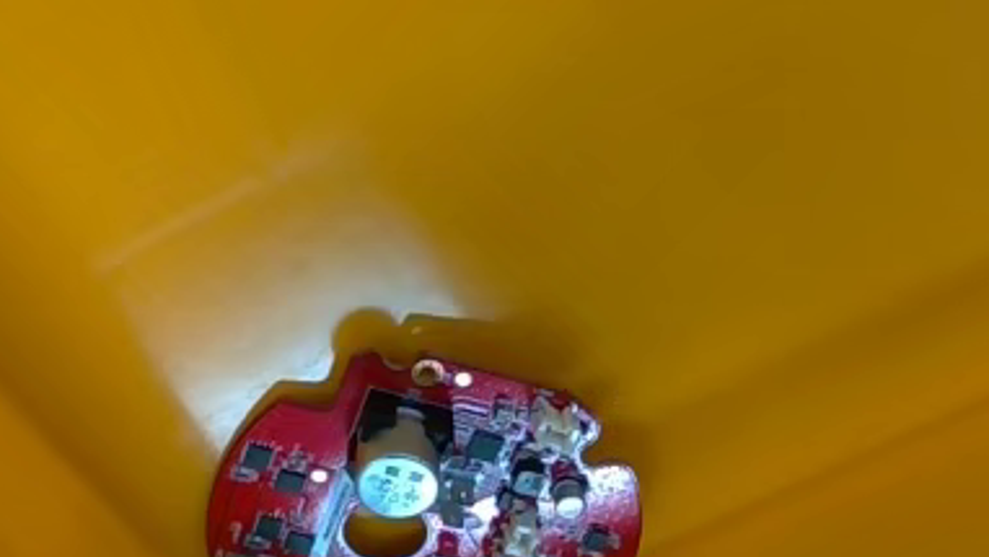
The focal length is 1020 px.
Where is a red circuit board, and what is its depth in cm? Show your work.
Pixel: (293, 488)
Edge pixels: (215, 486), (634, 551)
Size in the image = sqrt((634 - 215)^2 + (551 - 486)^2) = 424 px
Real size: about 8.9 cm
Distance = focal length * real size / size in the image = 1020 * 8.9 / 424 = 21.4 cm
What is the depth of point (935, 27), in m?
0.177
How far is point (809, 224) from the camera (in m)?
0.196
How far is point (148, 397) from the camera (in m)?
0.197
